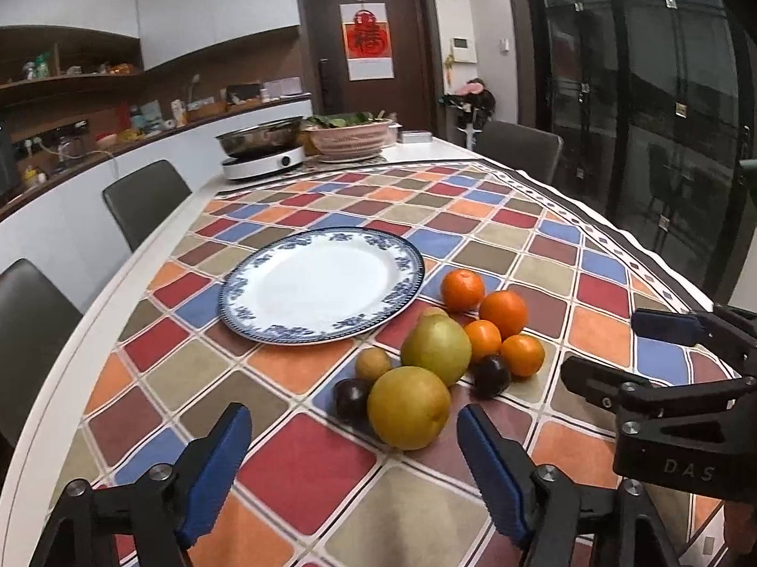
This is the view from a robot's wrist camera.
**How broad is the yellow-green round fruit at (409, 403)?
a. 13 cm
b. 5 cm
c. 9 cm
d. 7 cm**
b

**I want to know how far the small orange at (462, 288) is from the camera.
a. 40 cm
b. 27 cm
c. 18 cm**
b

